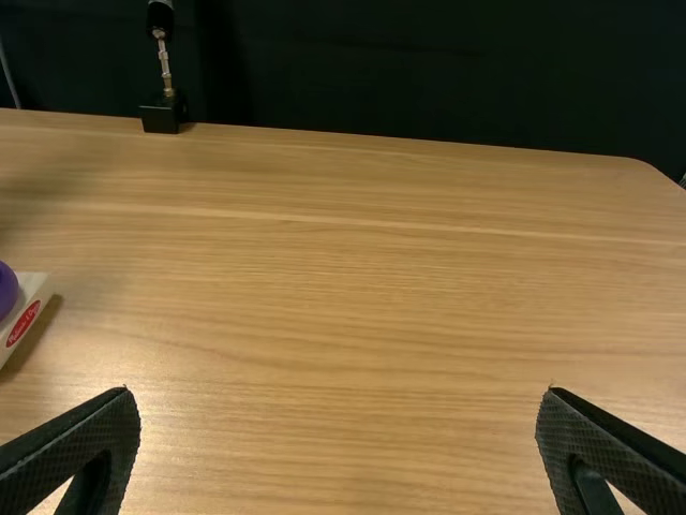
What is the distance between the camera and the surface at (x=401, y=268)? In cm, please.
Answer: 36.5
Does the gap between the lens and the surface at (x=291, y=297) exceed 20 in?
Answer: No.
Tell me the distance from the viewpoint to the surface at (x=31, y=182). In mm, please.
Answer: 431
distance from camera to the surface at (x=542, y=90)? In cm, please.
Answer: 68.5
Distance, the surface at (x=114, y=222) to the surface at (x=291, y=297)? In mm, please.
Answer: 194
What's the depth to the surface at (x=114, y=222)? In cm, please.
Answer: 38.7
